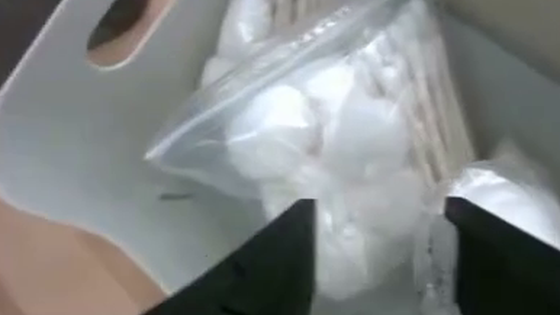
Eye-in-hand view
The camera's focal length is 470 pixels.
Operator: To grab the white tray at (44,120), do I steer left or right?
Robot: Left.
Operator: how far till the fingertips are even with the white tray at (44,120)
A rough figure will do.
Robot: 4 cm.
